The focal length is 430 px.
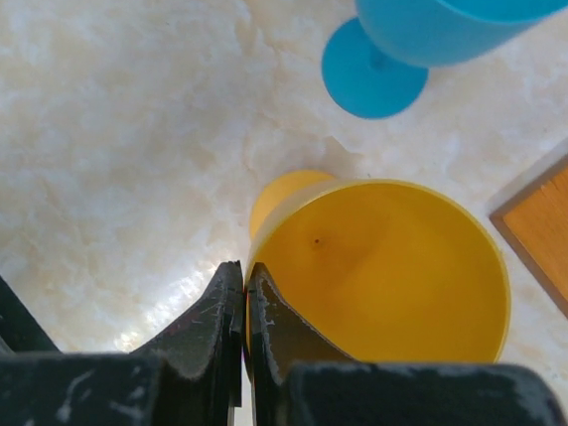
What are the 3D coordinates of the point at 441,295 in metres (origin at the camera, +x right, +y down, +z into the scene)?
(0.056, 0.029, 0.157)

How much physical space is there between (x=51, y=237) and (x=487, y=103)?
1.066ft

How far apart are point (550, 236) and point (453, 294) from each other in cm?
18.0

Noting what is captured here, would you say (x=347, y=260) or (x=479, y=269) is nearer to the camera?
(x=479, y=269)

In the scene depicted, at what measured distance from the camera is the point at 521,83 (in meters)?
0.308

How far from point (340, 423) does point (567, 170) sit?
0.318 metres

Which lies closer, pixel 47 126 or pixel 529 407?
pixel 529 407

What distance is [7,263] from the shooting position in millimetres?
301

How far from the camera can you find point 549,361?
311 mm

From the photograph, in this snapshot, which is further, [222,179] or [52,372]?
[222,179]

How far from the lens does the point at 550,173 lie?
0.977 ft

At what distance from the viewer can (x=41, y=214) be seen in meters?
0.301

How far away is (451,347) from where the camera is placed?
14.7cm

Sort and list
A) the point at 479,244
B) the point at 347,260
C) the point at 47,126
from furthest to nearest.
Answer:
the point at 47,126, the point at 347,260, the point at 479,244

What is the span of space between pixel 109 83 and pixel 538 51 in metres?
0.304

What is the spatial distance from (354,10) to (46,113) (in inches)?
9.17

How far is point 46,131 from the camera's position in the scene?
30.0cm

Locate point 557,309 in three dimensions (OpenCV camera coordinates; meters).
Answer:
(0.191, 0.067, 0.311)

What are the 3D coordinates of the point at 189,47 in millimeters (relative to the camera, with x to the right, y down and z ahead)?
(-68, -118, 301)

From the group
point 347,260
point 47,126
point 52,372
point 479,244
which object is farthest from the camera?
point 47,126

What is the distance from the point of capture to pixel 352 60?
301 mm

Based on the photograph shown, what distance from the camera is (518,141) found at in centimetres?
30.8

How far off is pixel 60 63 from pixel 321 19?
191 mm
